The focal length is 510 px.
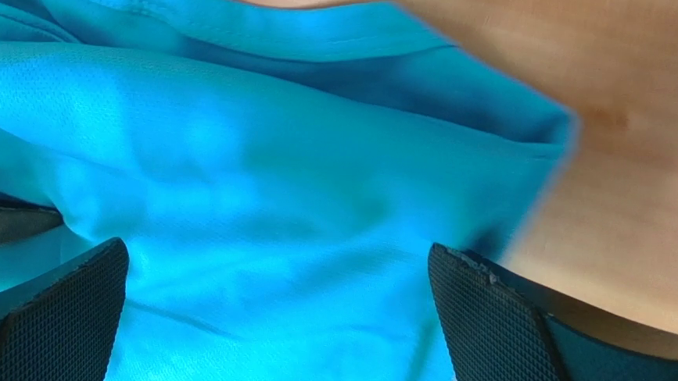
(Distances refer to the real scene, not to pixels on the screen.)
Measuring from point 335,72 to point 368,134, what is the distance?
24 mm

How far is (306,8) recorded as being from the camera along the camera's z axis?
0.466 feet

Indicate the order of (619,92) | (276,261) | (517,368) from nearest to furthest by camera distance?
(517,368) < (619,92) < (276,261)

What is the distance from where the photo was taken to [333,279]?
0.164m

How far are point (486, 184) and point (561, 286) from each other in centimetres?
4.6

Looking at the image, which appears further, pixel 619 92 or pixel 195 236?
pixel 195 236

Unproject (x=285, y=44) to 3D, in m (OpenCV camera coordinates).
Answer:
(-0.016, -0.043, 0.145)

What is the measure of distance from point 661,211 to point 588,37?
4.9 cm

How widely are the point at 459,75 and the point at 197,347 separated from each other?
0.462ft

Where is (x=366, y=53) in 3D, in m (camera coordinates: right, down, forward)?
(0.007, -0.037, 0.139)

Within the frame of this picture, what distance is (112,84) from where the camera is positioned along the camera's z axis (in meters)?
0.141

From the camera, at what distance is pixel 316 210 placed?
150mm

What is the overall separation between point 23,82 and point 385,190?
0.113 m

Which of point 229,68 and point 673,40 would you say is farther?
point 229,68

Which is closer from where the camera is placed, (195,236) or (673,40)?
(673,40)

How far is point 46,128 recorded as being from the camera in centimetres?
15.0

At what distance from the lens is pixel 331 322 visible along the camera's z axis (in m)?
0.175

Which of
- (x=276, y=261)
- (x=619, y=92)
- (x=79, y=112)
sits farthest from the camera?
(x=276, y=261)

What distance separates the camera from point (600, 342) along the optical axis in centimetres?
7.7

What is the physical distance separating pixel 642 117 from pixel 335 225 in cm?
8.1

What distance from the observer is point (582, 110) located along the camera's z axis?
0.425 ft

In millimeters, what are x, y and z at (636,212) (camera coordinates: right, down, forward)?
(76, 6, 138)

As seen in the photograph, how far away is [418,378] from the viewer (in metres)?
0.180
